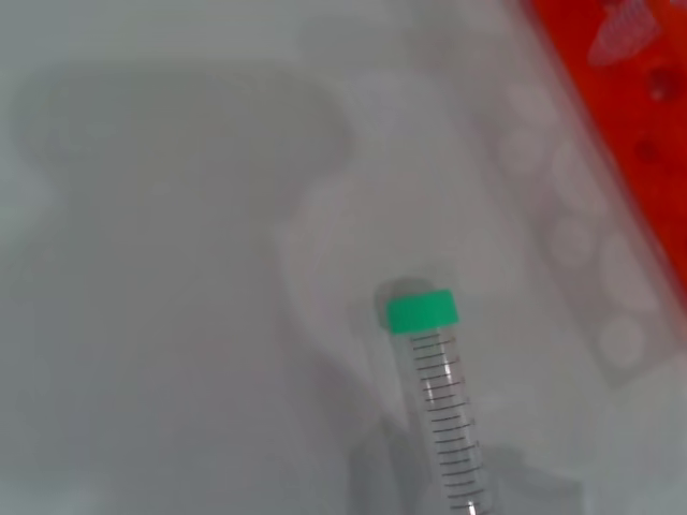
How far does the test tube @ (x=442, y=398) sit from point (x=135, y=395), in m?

0.092 m or so.

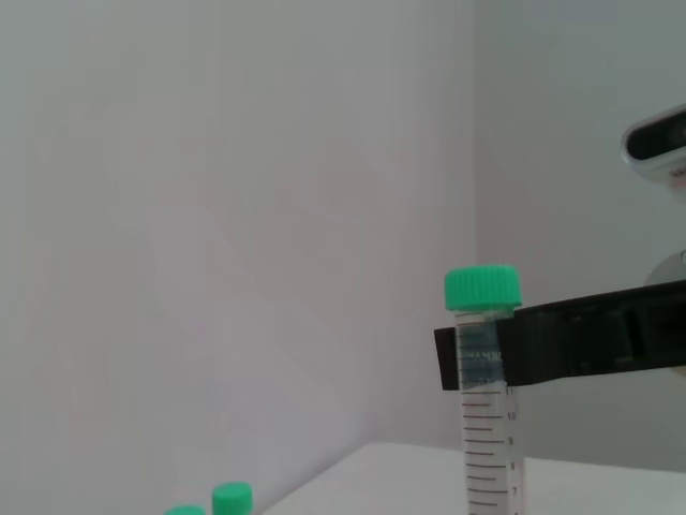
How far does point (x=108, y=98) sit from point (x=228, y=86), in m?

0.129 m or so.

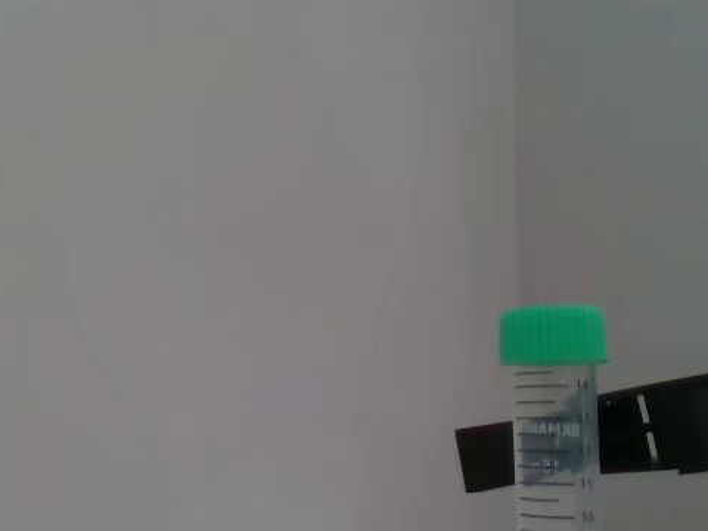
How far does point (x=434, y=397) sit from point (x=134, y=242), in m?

0.407 m or so.

